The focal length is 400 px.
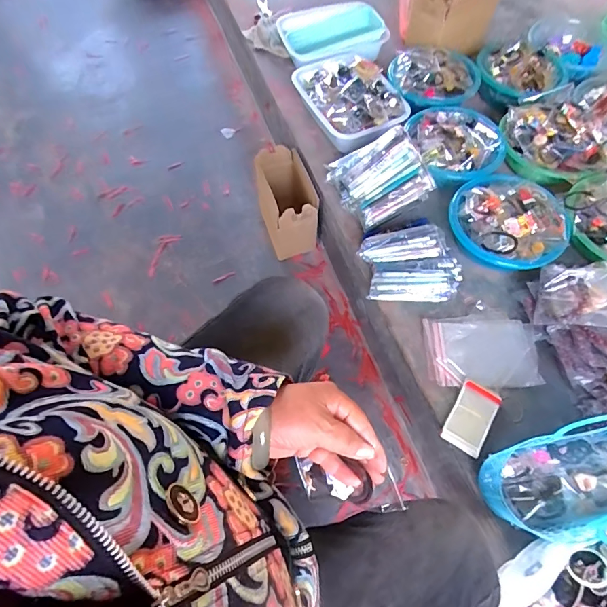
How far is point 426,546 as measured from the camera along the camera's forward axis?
0.430 metres

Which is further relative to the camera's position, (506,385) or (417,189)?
(417,189)

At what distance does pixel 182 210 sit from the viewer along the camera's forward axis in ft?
3.726

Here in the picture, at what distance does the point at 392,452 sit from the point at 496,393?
25.6 centimetres

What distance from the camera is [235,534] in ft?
0.804

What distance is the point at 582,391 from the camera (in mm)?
690

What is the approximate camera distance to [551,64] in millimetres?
1006

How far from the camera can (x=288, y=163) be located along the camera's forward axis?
102.4 cm

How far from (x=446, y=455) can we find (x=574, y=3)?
1.621 meters

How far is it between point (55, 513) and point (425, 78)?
107.3 cm

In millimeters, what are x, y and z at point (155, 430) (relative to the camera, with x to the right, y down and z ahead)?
(-94, 81, 252)

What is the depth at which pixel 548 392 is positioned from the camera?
709mm

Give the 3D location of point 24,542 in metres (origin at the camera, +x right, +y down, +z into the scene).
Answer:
(-0.091, 0.078, 0.130)

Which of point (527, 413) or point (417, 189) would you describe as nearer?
point (527, 413)

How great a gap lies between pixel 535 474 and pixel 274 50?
3.918 feet

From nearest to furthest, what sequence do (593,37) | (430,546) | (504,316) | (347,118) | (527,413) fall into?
(430,546)
(527,413)
(504,316)
(347,118)
(593,37)

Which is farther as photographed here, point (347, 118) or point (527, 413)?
point (347, 118)

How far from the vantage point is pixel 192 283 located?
105.2 centimetres

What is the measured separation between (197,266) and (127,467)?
2.910 feet

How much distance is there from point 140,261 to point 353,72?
73.7 cm

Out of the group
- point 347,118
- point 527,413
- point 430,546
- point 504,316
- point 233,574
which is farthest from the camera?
point 347,118

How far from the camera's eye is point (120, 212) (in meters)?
1.161

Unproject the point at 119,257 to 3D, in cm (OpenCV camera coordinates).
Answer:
(-52.6, -13.1, 113.5)
